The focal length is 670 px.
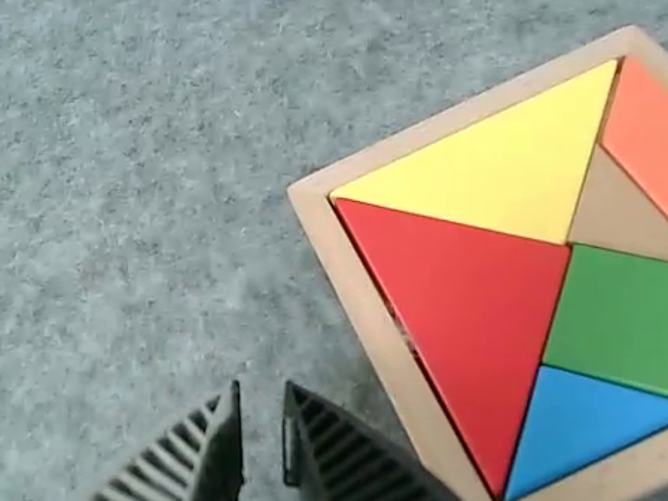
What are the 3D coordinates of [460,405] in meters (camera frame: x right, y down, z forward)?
(0.030, 0.037, 0.161)

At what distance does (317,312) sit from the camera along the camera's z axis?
0.618 feet

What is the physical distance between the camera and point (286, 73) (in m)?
0.235

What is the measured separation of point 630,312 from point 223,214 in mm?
118

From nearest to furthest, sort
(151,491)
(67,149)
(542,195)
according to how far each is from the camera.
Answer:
(151,491)
(542,195)
(67,149)

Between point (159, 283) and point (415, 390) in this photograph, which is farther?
point (159, 283)

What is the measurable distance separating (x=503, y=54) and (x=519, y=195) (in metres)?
0.059

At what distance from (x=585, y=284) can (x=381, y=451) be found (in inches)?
3.38

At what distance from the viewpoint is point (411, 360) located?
168mm

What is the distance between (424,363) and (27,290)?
13.2cm

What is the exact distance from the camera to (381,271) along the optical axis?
17.9 cm

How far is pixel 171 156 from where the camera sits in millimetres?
230

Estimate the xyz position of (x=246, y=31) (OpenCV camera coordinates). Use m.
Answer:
(-0.032, -0.079, 0.249)

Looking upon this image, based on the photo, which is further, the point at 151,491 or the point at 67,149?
the point at 67,149

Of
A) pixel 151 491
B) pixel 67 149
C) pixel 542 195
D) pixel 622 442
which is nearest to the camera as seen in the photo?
pixel 151 491

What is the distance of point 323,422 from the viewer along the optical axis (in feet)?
0.377

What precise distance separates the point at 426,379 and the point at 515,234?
1.77 inches

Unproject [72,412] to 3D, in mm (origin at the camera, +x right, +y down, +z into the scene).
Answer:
(-73, 45, 185)

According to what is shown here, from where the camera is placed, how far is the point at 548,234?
17.7 cm

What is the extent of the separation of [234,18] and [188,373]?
0.139 m

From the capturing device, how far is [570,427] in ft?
0.505

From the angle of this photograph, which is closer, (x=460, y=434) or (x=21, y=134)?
(x=460, y=434)

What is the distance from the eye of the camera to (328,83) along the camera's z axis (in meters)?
0.228
